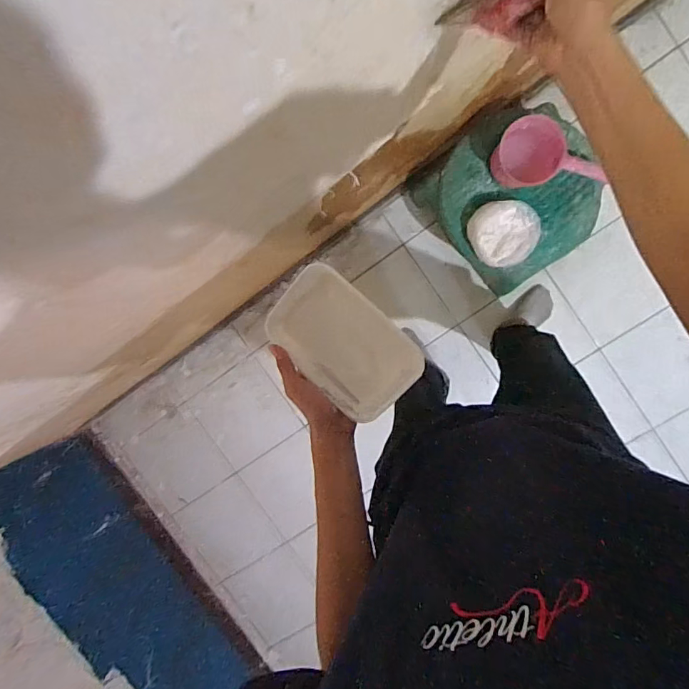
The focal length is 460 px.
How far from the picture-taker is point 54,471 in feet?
4.58

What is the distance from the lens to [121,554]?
148.7 centimetres

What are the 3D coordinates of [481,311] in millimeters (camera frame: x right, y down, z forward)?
(422, -102, 1417)

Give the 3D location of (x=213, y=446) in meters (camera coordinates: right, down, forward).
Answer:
(-0.473, 0.370, 1.663)

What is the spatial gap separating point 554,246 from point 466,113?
374 millimetres

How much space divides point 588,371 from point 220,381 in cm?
119.3

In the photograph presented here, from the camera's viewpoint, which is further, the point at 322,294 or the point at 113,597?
the point at 113,597

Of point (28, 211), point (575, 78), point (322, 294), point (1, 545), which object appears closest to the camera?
point (28, 211)

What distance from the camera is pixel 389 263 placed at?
143.7 cm

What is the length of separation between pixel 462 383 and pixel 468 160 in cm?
67.0

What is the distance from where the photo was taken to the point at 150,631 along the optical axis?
1402 millimetres

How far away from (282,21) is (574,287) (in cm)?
126.8

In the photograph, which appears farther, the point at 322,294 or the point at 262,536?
the point at 262,536

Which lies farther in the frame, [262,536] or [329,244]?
[262,536]

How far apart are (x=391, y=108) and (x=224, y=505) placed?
1.46 meters

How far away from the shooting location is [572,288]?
138.6 centimetres

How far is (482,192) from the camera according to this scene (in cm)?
110.5

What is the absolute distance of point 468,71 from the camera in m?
0.82

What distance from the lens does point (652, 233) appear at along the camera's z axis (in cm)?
38.0

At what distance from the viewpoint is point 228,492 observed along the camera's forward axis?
1679 mm

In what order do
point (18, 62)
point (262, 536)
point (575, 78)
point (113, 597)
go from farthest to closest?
point (262, 536), point (113, 597), point (575, 78), point (18, 62)

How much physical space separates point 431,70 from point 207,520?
157.1cm

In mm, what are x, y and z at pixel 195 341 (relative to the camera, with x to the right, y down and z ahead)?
(-498, -11, 1541)
